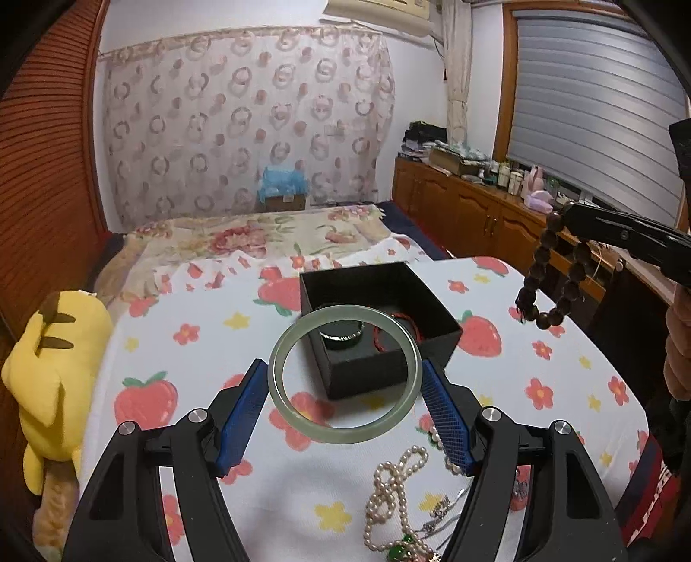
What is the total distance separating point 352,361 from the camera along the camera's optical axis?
0.195 meters

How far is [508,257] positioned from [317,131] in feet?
5.346

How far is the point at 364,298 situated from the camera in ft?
1.062

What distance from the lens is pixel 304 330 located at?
136 millimetres

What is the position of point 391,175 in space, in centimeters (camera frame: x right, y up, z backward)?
(42.1, 106.5, -220.3)

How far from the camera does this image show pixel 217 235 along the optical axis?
3.658 ft

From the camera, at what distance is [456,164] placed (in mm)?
1505

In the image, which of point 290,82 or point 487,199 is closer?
point 487,199

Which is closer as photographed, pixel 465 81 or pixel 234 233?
pixel 234 233

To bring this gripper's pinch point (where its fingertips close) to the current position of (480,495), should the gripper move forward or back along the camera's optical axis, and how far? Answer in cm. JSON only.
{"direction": "back", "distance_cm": 8.8}

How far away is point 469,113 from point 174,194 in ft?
8.003

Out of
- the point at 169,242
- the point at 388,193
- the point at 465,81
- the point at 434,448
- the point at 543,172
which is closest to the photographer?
the point at 434,448

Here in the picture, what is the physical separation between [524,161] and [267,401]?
2073 mm

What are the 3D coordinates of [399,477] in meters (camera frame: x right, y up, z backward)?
(0.042, -0.141, -0.166)

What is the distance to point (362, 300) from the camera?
0.325 metres

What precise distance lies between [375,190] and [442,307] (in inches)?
83.02

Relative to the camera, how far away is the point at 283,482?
0.161 metres

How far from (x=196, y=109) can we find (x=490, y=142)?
2.194m

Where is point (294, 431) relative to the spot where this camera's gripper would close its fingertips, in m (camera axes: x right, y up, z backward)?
(-0.042, -0.080, -0.068)

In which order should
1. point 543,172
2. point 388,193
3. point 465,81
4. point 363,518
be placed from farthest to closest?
point 388,193
point 465,81
point 543,172
point 363,518

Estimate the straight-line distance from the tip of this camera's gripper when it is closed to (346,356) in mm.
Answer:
140

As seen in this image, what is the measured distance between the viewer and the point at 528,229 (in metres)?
1.121

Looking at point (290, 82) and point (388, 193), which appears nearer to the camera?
point (290, 82)

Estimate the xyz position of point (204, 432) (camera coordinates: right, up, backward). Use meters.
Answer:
(-0.042, -0.042, -0.064)

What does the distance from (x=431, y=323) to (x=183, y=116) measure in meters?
2.082

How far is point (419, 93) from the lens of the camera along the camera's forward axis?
1759 millimetres

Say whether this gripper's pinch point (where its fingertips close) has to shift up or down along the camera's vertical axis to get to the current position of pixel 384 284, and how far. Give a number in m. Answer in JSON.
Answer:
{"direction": "up", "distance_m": 0.047}
